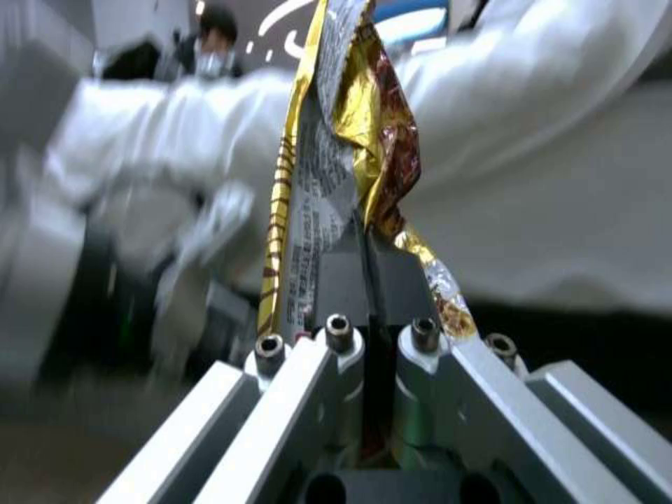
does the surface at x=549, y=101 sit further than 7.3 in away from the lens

Yes.

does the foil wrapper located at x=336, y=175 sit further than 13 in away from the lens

No.

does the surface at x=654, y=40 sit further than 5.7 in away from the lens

Yes.

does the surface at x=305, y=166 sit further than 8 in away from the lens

No.

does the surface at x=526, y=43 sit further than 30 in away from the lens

No.

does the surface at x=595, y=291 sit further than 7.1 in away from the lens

Yes.

